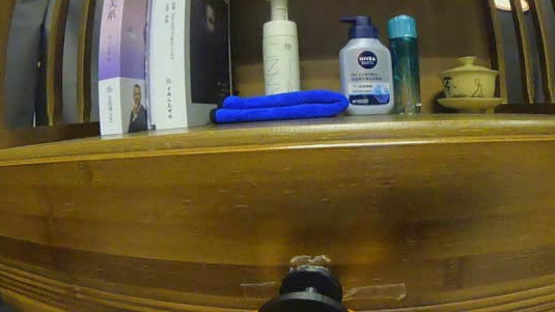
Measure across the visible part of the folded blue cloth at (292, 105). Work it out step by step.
Physical span ≈ 13.5 cm
Edge pixels: (213, 111), (348, 102)
Apparent span = √((348 - 213)² + (111 - 102)²) = 135 px
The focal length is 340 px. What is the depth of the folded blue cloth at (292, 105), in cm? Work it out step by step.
Distance from the camera = focal length · physical span / apparent span = 340 · 13.5 / 135 = 34.0 cm
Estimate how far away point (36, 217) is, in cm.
16.6
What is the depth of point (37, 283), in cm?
17.7
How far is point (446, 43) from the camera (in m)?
0.456
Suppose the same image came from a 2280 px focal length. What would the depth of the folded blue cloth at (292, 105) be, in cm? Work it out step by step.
Distance from the camera = focal length · physical span / apparent span = 2280 · 13.5 / 135 = 228.0 cm
